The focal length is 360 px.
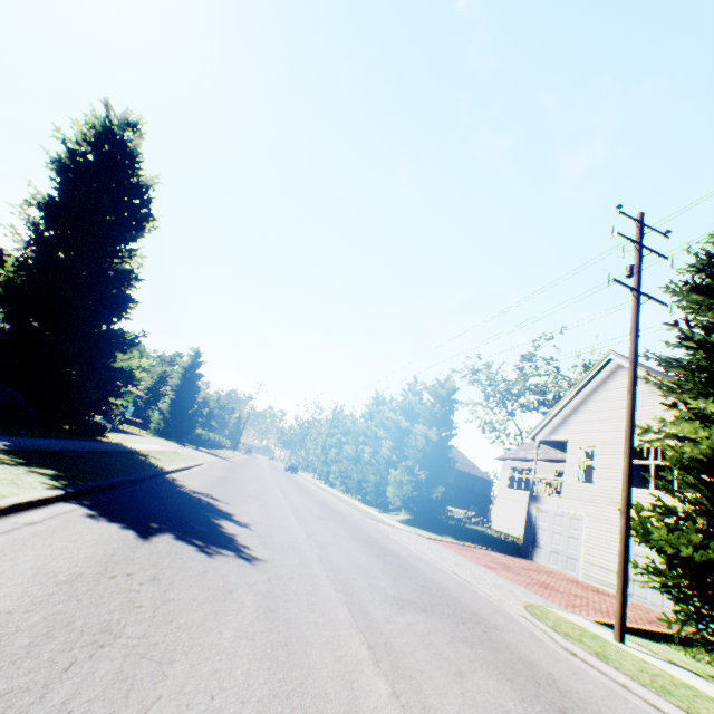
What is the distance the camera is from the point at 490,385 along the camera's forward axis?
4519 centimetres

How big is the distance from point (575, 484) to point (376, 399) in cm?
2546

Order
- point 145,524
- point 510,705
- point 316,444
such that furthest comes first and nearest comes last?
point 316,444, point 145,524, point 510,705

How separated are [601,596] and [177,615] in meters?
16.7

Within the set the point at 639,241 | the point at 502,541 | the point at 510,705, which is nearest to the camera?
the point at 510,705

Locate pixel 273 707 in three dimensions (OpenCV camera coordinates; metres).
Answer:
(-0.57, 2.40, 2.45)

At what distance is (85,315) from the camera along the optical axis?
14.8m

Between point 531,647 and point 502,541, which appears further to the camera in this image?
point 502,541

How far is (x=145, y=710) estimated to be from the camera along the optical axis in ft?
6.84

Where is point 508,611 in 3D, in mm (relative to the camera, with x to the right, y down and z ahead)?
(3215, 5422, 7594)

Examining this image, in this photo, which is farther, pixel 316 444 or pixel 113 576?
pixel 316 444

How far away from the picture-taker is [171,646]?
2758mm

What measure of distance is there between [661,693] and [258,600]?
5958 millimetres

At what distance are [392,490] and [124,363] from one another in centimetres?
1765

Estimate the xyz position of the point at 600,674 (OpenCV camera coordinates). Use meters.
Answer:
(3.78, 4.92, 5.53)

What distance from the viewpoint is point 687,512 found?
368 inches

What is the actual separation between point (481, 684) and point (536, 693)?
79 centimetres

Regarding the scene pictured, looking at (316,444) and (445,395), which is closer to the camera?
(445,395)

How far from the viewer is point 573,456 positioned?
19.2 meters

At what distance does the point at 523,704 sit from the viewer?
367 centimetres

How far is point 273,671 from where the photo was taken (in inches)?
113

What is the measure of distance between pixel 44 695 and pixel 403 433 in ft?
96.8

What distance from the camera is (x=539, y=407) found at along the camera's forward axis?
156 ft
